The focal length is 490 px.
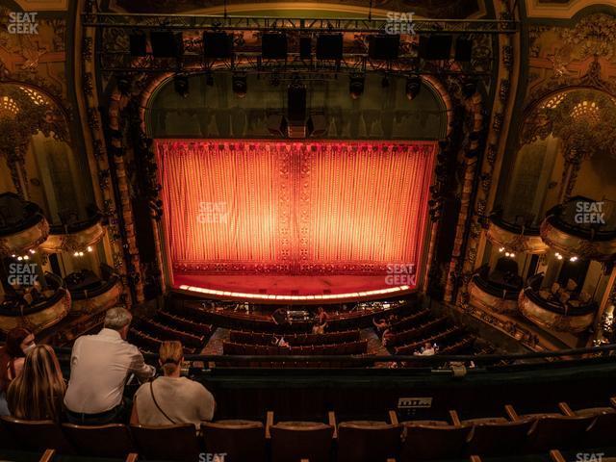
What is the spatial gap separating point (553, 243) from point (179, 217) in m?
9.41

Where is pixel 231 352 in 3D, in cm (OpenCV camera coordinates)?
(-166, 265, 1073)

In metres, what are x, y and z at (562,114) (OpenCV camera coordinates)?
(5.17, -2.37, 10.02)

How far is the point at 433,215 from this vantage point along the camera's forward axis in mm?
12344

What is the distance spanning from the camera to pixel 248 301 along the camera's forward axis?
13062 millimetres

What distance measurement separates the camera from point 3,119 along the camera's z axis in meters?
9.74

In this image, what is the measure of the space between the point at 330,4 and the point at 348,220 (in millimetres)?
5999

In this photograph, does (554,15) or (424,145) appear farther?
(424,145)

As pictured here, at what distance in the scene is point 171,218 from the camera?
13.7m

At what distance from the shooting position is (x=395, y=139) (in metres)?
11.8

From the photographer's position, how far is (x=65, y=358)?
4309mm

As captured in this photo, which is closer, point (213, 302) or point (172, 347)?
point (172, 347)

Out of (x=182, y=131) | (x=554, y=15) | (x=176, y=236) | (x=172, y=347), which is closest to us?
(x=172, y=347)

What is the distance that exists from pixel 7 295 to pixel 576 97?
1188 cm

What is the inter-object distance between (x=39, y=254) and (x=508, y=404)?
10.5 meters

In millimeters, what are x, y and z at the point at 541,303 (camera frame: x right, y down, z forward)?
(4578, 1425, 9680)

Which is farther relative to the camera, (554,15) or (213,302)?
(213,302)

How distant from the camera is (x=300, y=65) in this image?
32.9 ft

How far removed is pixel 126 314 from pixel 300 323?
8537 millimetres

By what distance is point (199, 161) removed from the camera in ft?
42.9

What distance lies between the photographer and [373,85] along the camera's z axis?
11461mm

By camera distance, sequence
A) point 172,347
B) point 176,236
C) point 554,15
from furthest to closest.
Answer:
1. point 176,236
2. point 554,15
3. point 172,347

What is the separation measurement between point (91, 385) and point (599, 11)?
967cm
